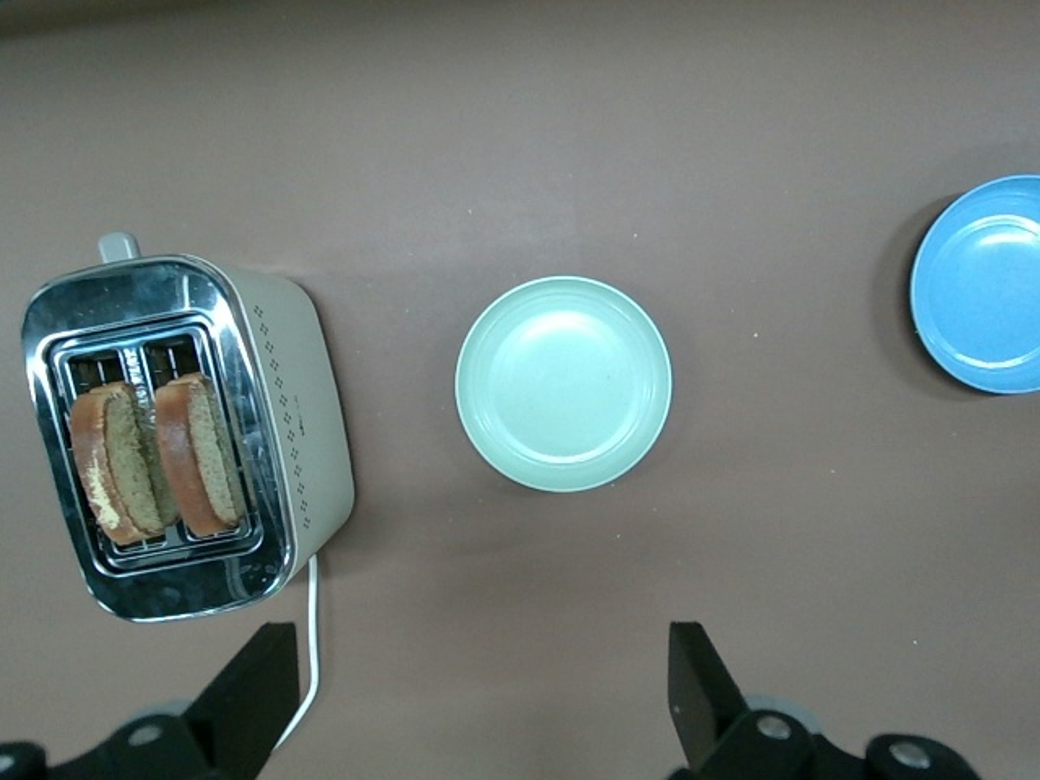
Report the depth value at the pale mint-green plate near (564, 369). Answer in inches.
23.3 inches
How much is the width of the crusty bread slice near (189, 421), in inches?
1.7 inches
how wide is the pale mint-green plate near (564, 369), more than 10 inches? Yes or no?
no
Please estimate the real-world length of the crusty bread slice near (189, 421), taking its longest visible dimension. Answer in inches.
4.0 inches
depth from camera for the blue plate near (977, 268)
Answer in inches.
23.0 inches
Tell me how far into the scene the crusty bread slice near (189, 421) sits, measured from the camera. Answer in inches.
15.1 inches
